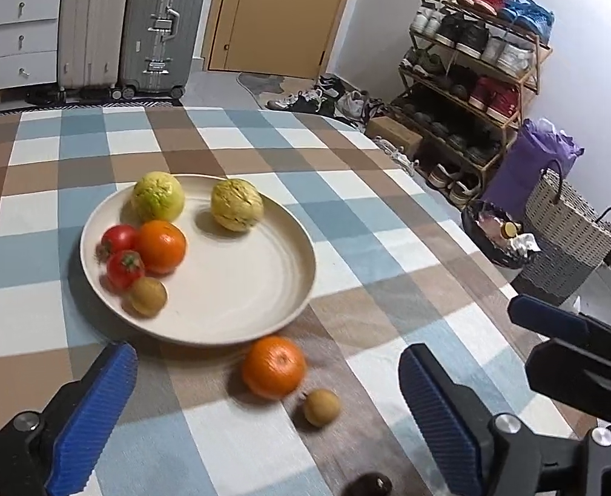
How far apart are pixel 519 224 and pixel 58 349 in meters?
1.144

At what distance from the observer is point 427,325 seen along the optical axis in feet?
1.110

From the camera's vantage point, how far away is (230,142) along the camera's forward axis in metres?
0.488

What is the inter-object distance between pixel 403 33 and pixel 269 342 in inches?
90.32

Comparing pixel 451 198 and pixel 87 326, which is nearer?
pixel 87 326

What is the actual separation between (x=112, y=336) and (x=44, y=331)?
53 millimetres

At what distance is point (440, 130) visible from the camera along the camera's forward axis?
1603mm

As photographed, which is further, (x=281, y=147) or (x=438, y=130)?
(x=438, y=130)

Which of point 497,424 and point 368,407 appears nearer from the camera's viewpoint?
point 497,424

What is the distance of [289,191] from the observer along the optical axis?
0.438 metres

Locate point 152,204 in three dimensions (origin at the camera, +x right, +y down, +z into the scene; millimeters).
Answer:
(-126, -37, 289)

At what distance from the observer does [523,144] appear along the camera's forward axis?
1.244 m

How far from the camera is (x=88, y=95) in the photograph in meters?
1.389

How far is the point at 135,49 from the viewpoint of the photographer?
1.361m

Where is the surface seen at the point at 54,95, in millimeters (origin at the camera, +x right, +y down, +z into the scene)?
(-1120, -699, 1299)

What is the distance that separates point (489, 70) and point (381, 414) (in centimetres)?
163.3

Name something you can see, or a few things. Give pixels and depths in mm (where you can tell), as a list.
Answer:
- cream plate (252, 287): 304 mm
- small brown fruit (148, 295): 235 mm
- shoe rack (470, 64)

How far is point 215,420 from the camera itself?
8.38 inches
